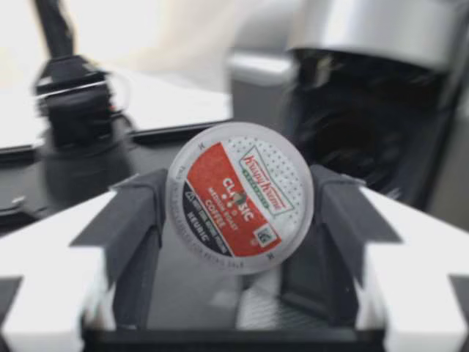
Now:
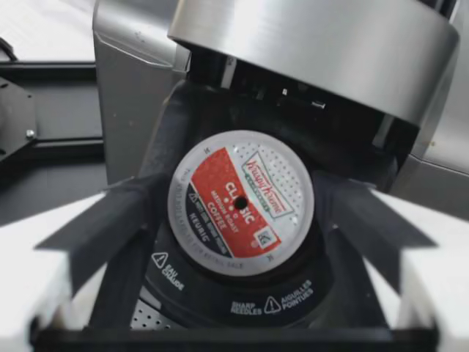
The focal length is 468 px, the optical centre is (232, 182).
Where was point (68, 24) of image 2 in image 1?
[171, 100]
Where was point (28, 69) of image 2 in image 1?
[147, 135]
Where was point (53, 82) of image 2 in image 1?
[167, 143]
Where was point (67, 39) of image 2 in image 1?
[172, 111]
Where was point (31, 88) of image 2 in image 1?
[151, 149]
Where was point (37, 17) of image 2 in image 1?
[146, 98]
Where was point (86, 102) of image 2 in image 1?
hidden
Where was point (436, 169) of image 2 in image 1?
out of view
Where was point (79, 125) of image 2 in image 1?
hidden
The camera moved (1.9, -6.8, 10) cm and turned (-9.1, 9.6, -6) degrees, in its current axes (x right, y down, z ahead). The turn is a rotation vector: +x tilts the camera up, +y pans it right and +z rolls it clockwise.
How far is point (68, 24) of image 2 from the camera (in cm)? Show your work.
Match in image 1: (171, 100)
Lens distortion: small
With the camera's turn undone = (171, 100) rotated by (9.1, -9.6, 6) degrees = (98, 5)
Parallax in x = 98 - 68 = 30 px
Pixels from centre = 98 - 232 = -134 px
Depth = (focal length · move right - pixels from centre · move ahead) / parallax = (468 · 1.9 - (-134) · 10) / 30 = (889.2 - (-1340)) / 30 = 2229.2 / 30 = 74.3 cm
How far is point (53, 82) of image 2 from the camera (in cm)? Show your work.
Match in image 1: (167, 143)
Lens distortion: small
With the camera's turn undone = (167, 143) rotated by (9.1, -9.6, 6) degrees = (90, 52)
Parallax in x = 90 - 53 = 37 px
Pixels from centre = 90 - 232 = -142 px
Depth = (focal length · move right - pixels from centre · move ahead) / parallax = (468 · 1.9 - (-142) · 10) / 37 = (889.2 - (-1420)) / 37 = 2309.2 / 37 = 62.4 cm
